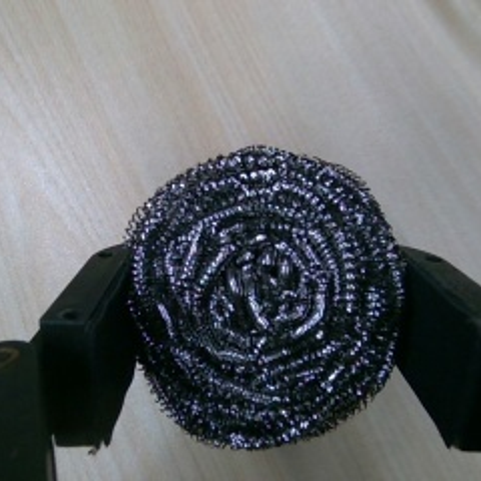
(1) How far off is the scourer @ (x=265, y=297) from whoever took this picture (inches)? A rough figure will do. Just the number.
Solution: 3
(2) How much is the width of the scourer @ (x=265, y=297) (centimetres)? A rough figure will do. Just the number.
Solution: 4
